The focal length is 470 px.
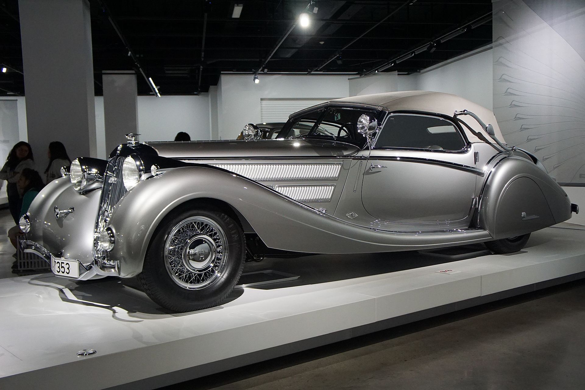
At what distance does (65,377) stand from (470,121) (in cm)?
368

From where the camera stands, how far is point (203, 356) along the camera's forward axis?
225cm

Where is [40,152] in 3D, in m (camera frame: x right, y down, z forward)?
(-3.75, -0.63, 7.07)

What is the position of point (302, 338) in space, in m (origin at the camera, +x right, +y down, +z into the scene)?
(0.05, 0.77, 2.56)

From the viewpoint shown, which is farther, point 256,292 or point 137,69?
point 137,69

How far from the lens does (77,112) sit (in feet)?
23.5

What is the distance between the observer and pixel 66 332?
2336mm

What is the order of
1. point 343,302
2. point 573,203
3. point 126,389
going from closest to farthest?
point 126,389 → point 343,302 → point 573,203

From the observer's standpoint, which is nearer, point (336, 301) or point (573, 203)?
point (336, 301)

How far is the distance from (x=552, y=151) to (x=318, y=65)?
8.69 meters

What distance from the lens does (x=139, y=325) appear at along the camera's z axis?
7.97 ft

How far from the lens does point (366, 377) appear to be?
259 cm

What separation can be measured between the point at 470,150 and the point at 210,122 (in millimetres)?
14907

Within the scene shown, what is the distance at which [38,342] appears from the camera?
219cm

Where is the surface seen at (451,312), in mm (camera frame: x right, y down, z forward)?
(1221, 899, 3641)

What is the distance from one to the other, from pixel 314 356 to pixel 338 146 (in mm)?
1516

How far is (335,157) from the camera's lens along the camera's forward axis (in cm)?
341

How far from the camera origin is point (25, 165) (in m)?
6.05

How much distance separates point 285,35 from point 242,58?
2.92m

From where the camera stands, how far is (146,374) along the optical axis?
2113mm

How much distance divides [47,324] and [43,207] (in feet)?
3.69

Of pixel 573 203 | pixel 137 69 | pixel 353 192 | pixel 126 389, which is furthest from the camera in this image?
pixel 137 69

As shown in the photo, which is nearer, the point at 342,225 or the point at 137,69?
the point at 342,225
